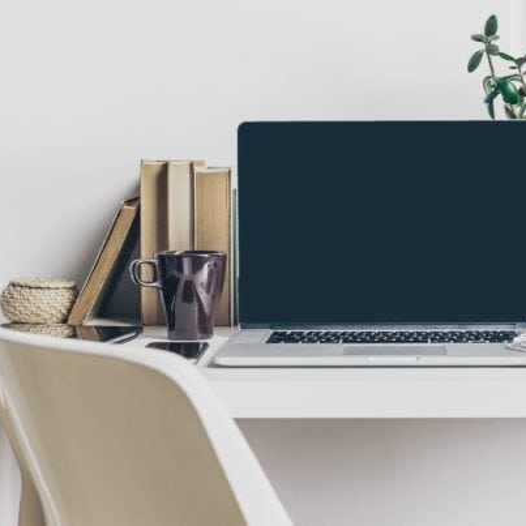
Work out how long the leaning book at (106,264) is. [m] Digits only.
0.17
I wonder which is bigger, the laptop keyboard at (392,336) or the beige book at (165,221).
laptop keyboard
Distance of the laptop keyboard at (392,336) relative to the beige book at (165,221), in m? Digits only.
0.33
